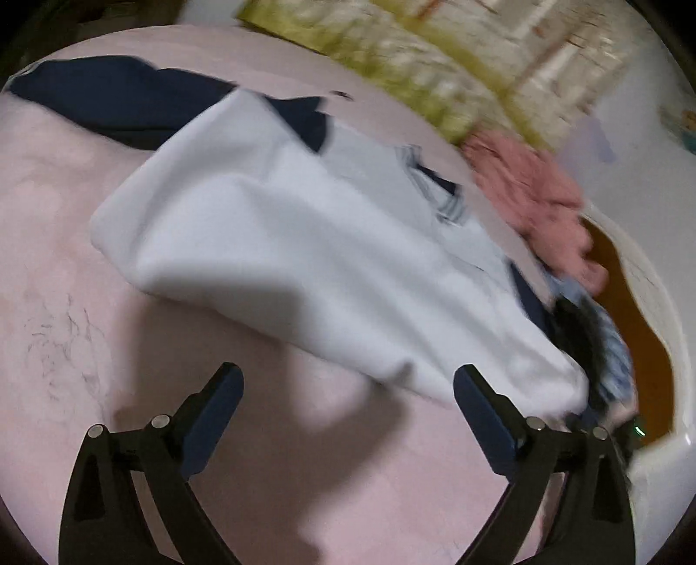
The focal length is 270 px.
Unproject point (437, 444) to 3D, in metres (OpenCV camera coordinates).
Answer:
(0.060, 0.101, 0.145)

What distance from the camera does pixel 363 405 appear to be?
0.449 ft

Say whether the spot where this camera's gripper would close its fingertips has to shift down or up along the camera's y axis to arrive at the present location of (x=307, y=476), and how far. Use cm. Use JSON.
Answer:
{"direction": "down", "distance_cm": 5.1}

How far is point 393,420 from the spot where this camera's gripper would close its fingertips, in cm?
5.1

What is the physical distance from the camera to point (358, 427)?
0.13m

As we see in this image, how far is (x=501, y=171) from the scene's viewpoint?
0.86 metres

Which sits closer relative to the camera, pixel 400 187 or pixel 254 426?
pixel 254 426

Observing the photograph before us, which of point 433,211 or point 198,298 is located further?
point 433,211

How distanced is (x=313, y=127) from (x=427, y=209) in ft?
0.65

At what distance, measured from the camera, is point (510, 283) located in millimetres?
435

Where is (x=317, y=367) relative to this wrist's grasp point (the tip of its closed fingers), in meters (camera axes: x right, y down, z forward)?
(-0.014, 0.006, 0.005)

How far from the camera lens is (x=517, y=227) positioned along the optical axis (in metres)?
0.85

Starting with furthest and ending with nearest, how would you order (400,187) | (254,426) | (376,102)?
(376,102)
(400,187)
(254,426)

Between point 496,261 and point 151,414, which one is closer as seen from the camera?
point 151,414

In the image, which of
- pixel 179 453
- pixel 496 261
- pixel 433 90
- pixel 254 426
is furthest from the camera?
pixel 433 90

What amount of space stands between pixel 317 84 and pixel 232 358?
1.959ft

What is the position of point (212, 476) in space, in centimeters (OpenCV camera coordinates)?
(-5.4, 7.6, 7.8)

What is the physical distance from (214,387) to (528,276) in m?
0.77

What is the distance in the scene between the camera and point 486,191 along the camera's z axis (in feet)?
2.79

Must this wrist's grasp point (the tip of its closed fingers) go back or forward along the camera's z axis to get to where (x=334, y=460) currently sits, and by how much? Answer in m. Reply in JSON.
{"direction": "back", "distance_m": 0.019}

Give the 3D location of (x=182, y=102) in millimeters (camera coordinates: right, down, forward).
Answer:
(-159, -183, 176)

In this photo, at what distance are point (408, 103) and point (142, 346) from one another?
1235 millimetres

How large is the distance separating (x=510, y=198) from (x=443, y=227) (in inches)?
29.08

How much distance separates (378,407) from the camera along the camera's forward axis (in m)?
0.14

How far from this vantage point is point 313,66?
56.7cm

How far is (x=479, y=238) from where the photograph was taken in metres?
0.45

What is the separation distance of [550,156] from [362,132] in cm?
100.8
